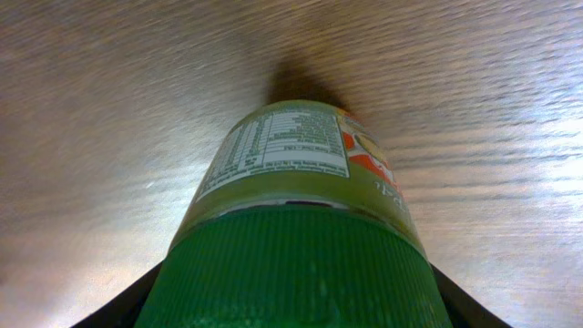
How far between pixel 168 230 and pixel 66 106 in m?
0.095

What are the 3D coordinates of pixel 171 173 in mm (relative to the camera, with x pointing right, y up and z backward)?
(-65, -6, -163)

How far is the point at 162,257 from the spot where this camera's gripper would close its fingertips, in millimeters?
164

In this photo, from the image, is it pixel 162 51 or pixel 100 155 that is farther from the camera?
pixel 100 155

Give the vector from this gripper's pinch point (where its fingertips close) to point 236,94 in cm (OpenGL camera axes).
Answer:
(-2.2, 6.4, -2.9)

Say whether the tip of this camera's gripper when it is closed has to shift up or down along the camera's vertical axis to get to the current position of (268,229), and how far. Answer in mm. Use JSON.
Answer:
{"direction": "up", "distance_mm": 22}

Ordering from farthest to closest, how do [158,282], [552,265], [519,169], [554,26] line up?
[552,265], [519,169], [554,26], [158,282]

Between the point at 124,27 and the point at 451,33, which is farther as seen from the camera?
the point at 124,27

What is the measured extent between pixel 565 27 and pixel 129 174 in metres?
0.199

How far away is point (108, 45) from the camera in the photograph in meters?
0.123

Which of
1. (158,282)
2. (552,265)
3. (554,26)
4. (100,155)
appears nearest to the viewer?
(158,282)

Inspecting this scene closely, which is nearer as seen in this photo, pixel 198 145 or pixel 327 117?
pixel 327 117

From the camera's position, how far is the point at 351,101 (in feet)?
0.375

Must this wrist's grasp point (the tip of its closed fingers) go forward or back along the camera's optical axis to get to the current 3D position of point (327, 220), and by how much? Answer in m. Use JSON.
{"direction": "back", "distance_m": 0.035}

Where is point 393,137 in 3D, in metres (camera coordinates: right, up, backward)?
(0.042, 0.011, -0.120)

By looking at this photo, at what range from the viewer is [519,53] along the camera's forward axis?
92 millimetres

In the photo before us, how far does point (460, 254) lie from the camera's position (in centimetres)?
15.2

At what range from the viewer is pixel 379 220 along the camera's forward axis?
0.065 m

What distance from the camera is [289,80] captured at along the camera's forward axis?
11.5 cm

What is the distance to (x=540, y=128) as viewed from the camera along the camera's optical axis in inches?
4.12

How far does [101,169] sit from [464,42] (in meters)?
0.191

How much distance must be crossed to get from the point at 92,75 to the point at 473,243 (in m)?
0.199

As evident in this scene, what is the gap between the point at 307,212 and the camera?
0.199 ft

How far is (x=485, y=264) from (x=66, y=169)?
0.810 feet

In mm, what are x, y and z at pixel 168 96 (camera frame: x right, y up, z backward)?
(-54, 30, -132)

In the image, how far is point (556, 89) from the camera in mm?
96

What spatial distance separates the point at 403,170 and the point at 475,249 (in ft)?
0.204
